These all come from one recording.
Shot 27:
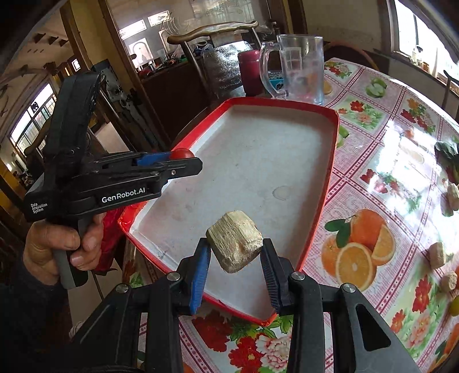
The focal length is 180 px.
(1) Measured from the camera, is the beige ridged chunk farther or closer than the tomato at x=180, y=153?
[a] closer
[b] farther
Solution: [a] closer
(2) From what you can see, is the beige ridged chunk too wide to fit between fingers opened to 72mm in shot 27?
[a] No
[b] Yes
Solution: [a] No
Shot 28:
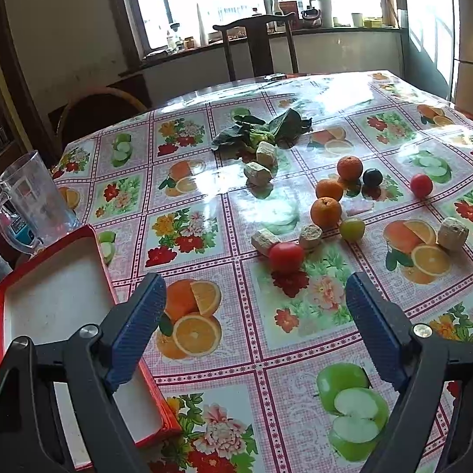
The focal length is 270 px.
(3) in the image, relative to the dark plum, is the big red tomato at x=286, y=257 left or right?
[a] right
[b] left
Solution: [b] left
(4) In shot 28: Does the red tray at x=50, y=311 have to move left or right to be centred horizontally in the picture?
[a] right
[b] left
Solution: [a] right
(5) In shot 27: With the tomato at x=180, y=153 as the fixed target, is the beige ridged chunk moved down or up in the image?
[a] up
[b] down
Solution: [a] up
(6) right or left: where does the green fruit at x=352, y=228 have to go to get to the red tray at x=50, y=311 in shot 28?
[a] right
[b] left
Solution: [b] left
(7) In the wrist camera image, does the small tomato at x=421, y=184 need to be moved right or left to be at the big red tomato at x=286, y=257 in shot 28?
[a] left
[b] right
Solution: [a] left
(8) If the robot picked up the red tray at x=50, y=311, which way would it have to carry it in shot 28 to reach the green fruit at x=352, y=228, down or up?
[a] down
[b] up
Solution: [b] up
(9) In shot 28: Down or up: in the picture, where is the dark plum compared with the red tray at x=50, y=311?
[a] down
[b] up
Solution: [b] up
